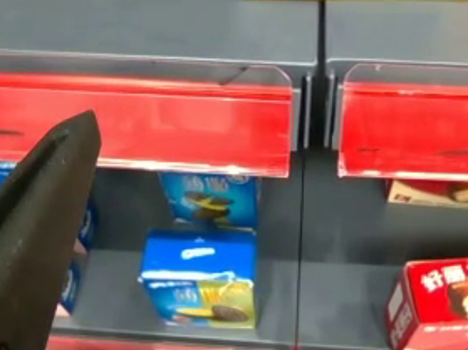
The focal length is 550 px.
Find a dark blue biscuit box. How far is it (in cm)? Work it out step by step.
Position in the image: (197, 273)
Edge pixels: (140, 279), (254, 279)
Size in pixels = 254 - 140 = 114 px
Physical size ≈ 9.9 cm
Distance = focal length * physical size / size in pixels = 550 * 9.9 / 114 = 47.8 cm
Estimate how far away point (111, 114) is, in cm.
22.7
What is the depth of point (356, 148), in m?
0.23
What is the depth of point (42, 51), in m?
0.23
